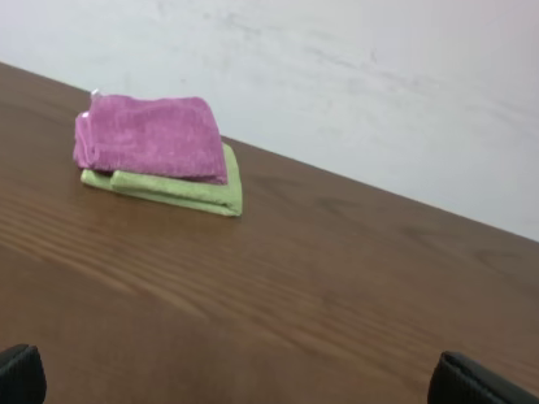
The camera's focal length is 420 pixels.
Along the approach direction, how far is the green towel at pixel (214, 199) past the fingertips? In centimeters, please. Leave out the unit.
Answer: 33.5
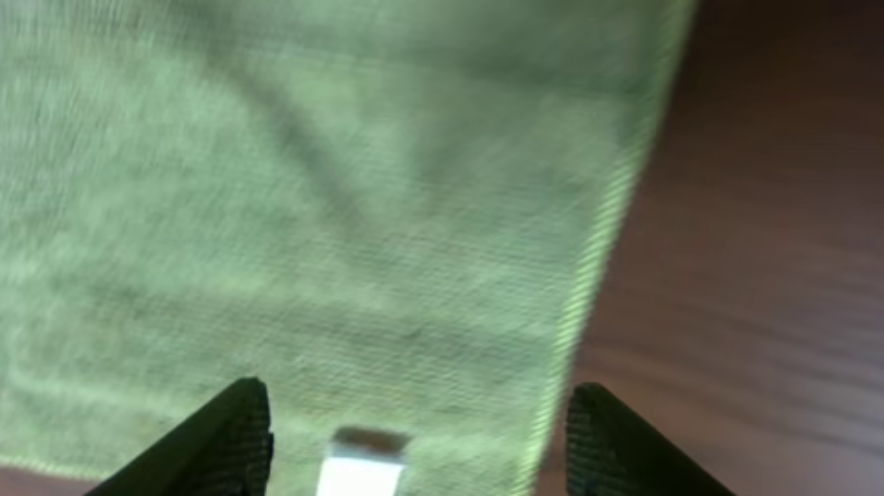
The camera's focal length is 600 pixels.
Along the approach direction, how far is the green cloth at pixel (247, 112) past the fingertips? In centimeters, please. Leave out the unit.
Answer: 5.6
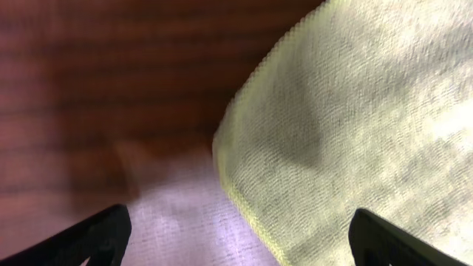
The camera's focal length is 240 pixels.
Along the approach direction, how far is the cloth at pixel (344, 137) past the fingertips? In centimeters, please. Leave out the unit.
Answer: 3.8
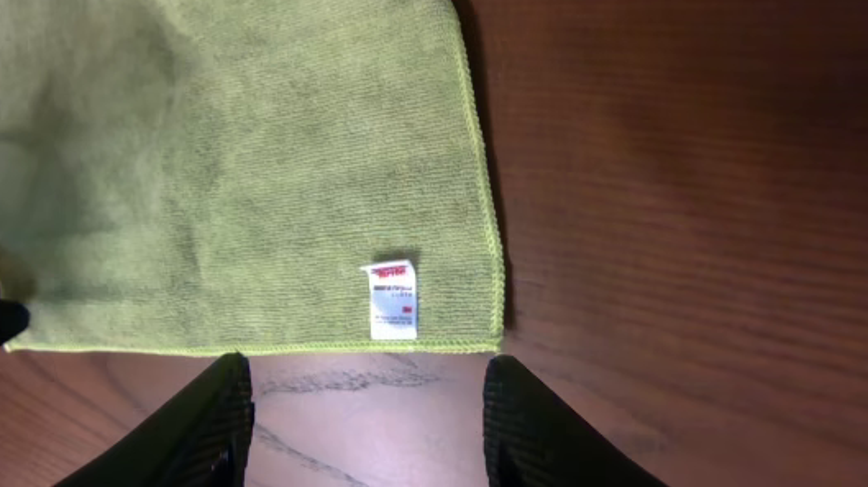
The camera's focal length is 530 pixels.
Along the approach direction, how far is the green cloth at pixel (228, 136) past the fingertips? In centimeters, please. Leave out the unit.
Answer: 17.9
